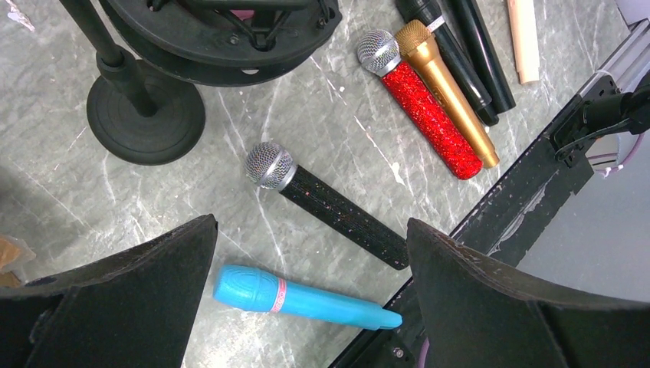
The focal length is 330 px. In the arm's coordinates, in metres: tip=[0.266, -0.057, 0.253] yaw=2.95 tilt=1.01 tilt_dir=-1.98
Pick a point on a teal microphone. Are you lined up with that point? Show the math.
Teal microphone: at (249, 289)
Spot straight below the gripper: (251, 218)
Gap right in the picture ≈ -0.004 m
Gap up in the picture ≈ -0.072 m
Picture right, in the arm's axes = (cos(yaw), sin(yaw)) = (cos(2.95), sin(2.95)) = (-0.982, 0.190)
Picture up, in the arm's axes = (-sin(yaw), cos(yaw)) = (-0.190, -0.982)
Move = gap right × picture right + gap up × picture up = -0.004 × (-0.982, 0.190) + (-0.072) × (-0.190, -0.982) = (0.018, 0.070) m
New position = tip + move = (0.266, -0.057) + (0.018, 0.070) = (0.284, 0.013) m
Length of the move = √(0.018² + 0.070²) = 0.072 m
Lined up (within 0.02 m)? 0.072 ≥ 0.02, so no
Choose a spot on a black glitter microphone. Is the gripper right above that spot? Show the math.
Black glitter microphone: at (274, 172)
Spot straight below the gripper: (251, 218)
Gap right in the picture ≈ 0.016 m
Gap up in the picture ≈ 0.047 m
Picture right, in the arm's axes = (cos(yaw), sin(yaw)) = (cos(2.95), sin(2.95)) = (-0.982, 0.190)
Picture up, in the arm's axes = (-sin(yaw), cos(yaw)) = (-0.190, -0.982)
Move = gap right × picture right + gap up × picture up = 0.016 × (-0.982, 0.190) + 0.047 × (-0.190, -0.982) = (-0.025, -0.043) m
New position = tip + move = (0.266, -0.057) + (-0.025, -0.043) = (0.241, -0.100) m
Length of the move = √((-0.025)² + (-0.043)²) = 0.050 m
Lined up (within 0.02 m)? 0.050 ≥ 0.02, so no
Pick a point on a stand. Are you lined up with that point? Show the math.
Stand: at (145, 110)
Spot straight below the gripper: (251, 218)
Gap right in the picture ≈ -0.108 m
Gap up in the picture ≈ 0.102 m
Picture right, in the arm's axes = (cos(yaw), sin(yaw)) = (cos(2.95), sin(2.95)) = (-0.982, 0.190)
Picture up, in the arm's axes = (-sin(yaw), cos(yaw)) = (-0.190, -0.982)
Move = gap right × picture right + gap up × picture up = -0.108 × (-0.982, 0.190) + 0.102 × (-0.190, -0.982) = (0.087, -0.121) m
New position = tip + move = (0.266, -0.057) + (0.087, -0.121) = (0.353, -0.178) m
Length of the move = √(0.087² + (-0.121)²) = 0.149 m
Lined up (within 0.02 m)? 0.149 ≥ 0.02, so no
